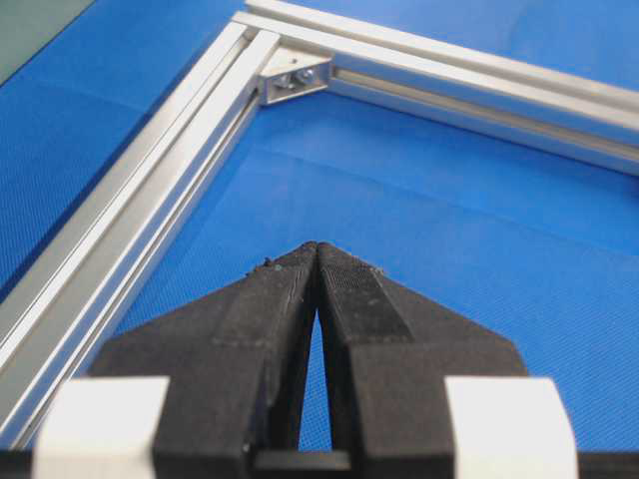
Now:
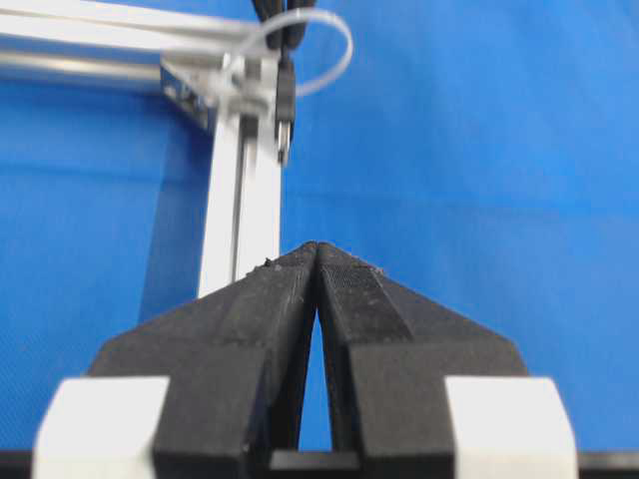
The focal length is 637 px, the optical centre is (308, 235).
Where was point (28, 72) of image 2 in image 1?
[527, 136]
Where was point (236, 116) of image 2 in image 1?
out of view
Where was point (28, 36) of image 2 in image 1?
[548, 105]
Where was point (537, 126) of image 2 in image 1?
out of view
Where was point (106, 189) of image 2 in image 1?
[612, 268]
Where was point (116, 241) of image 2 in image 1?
[631, 327]
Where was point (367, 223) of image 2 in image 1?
out of view
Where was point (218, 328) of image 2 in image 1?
on the gripper
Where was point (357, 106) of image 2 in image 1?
out of view
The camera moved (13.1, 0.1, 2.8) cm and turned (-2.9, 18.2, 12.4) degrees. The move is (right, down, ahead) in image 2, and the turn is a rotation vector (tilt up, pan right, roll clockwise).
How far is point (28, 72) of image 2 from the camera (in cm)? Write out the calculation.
Match in image 1: (527, 136)
Lens distortion: small
Corrected for the turn = (527, 136) rotated by (2.9, -18.2, -12.4) degrees = (291, 87)
Shift in x = 291 - 28 = 263 px
Pixels from centre = 291 - 308 = -17 px
Depth = (focal length * move right - pixels from centre * move ahead) / shift = (637 * 13.1 - (-17) * 2.8) / 263 = (8344.7 - (-47.6)) / 263 = 8392.3 / 263 = 31.9 cm
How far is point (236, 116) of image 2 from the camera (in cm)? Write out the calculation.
Match in image 1: out of view, so can't triangulate
Depth: about 28.5 cm
